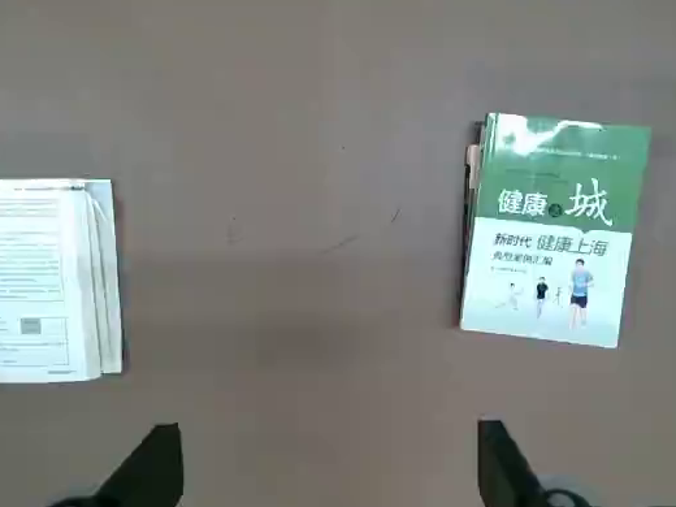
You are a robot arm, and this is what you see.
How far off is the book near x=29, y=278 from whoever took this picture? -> Approximately 599 millimeters.
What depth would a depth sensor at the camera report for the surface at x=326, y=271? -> The surface at x=326, y=271 sits about 605 millimeters away.
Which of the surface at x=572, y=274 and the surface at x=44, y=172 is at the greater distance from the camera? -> The surface at x=44, y=172, I'd say.
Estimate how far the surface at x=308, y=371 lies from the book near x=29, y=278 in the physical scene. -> I'd say 344 millimeters.
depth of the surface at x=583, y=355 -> I'd estimate 587 millimeters.
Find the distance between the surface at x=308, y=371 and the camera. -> Its depth is about 621 millimeters.
